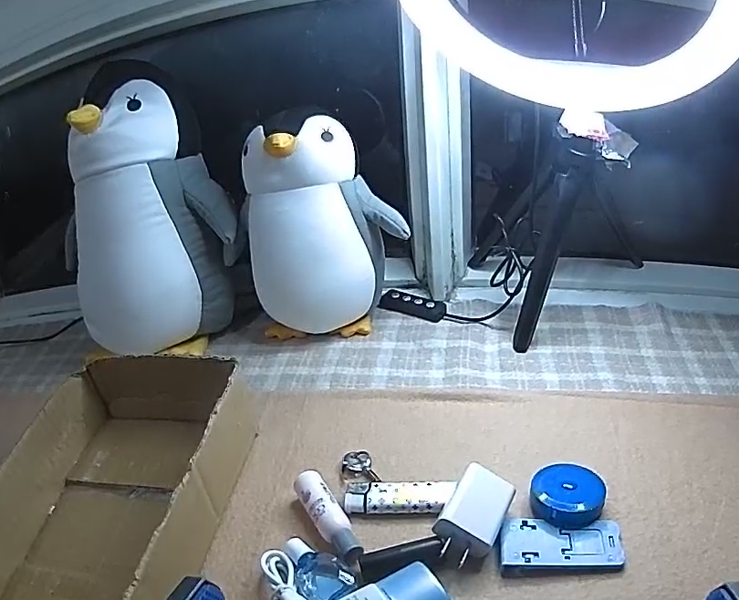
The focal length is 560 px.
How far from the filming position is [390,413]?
0.437 metres

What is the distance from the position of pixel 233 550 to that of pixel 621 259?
489mm

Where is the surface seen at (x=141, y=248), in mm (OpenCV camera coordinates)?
(-215, -56, 504)

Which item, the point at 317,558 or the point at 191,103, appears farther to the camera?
the point at 191,103

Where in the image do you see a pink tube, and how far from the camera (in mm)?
[317, 505], 340 mm

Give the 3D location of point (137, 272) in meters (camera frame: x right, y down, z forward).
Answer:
(-0.221, -0.035, 0.508)

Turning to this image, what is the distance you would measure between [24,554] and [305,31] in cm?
51.7

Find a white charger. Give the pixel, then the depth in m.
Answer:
(475, 505), 0.313 m

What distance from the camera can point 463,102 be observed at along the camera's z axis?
0.499m

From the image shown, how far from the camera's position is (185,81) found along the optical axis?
0.558 metres

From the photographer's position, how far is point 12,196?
66.4 centimetres

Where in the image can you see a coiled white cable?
[283,591]

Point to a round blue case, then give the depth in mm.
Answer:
[566, 494], 323 mm

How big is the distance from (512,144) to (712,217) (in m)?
0.238

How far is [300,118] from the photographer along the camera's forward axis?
47.3 centimetres

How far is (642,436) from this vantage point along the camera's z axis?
0.378 m

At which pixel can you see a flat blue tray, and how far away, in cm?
(562, 546), 30.0 cm

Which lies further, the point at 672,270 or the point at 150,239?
the point at 672,270

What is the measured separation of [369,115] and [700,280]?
394 mm

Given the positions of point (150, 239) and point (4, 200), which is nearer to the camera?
point (150, 239)

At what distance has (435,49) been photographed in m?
0.454

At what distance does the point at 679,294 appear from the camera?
0.547 meters
